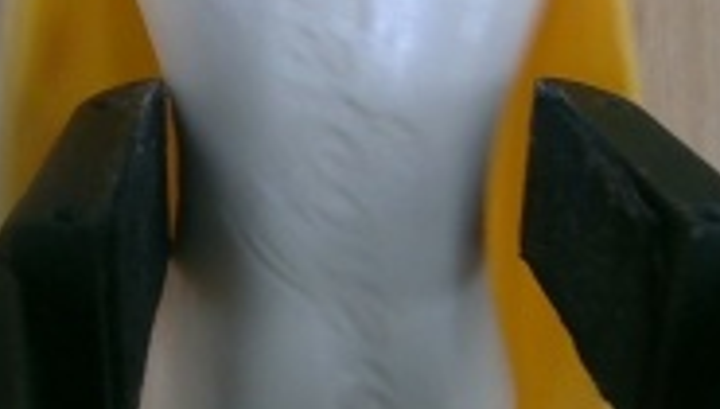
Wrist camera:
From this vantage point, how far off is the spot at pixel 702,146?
168 millimeters.
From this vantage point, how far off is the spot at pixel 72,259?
66 millimeters.
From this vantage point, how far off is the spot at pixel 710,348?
73 millimeters.
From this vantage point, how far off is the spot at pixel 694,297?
71 millimeters.
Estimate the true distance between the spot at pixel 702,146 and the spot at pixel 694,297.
106 millimeters.
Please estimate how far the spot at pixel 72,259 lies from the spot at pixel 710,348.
52 millimeters.
